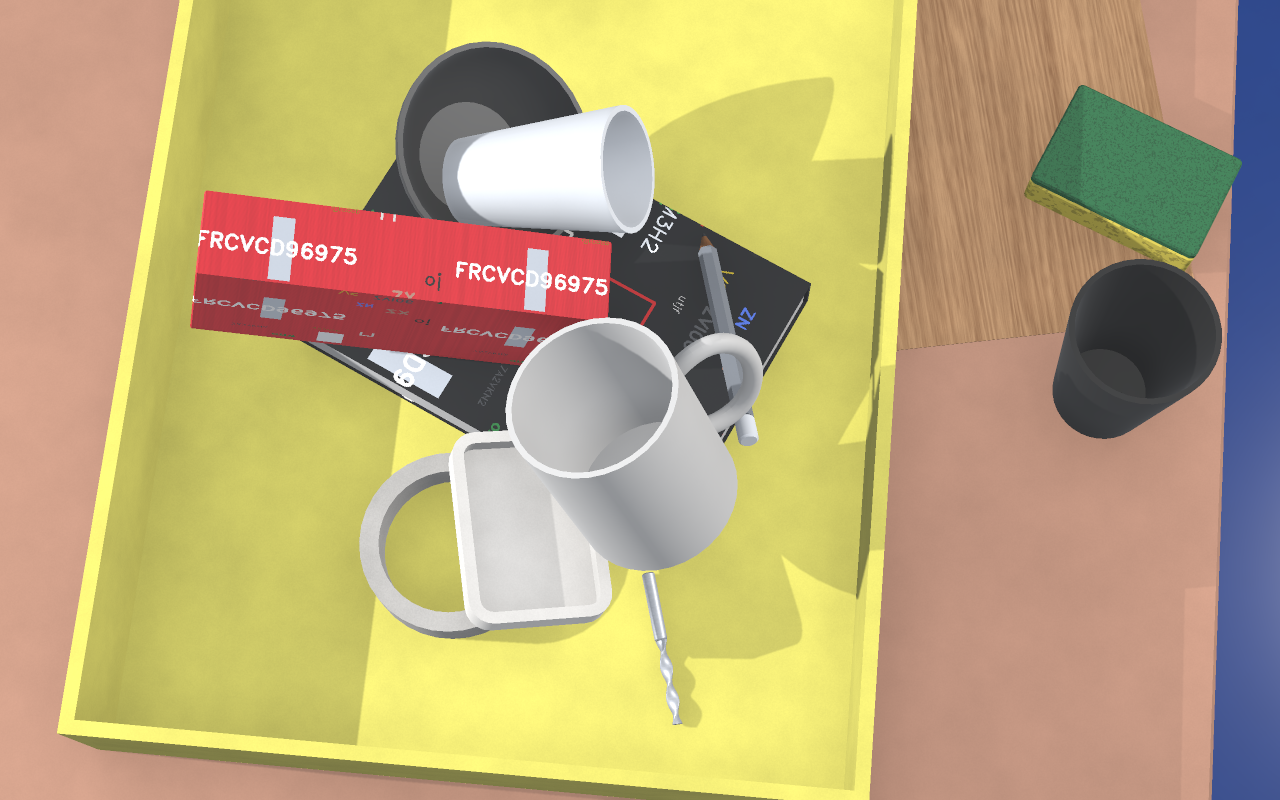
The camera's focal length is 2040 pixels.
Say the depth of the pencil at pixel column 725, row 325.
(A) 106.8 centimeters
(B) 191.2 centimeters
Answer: A
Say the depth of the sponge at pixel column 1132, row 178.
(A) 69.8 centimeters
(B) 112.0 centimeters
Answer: B
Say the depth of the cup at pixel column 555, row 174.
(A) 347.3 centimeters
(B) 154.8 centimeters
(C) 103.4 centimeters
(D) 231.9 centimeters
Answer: C
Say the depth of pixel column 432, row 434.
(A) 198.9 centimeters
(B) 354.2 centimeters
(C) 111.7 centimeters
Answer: C
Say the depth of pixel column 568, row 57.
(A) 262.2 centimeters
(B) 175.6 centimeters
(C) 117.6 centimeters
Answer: C
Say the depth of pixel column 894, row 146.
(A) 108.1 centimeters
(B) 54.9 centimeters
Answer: A
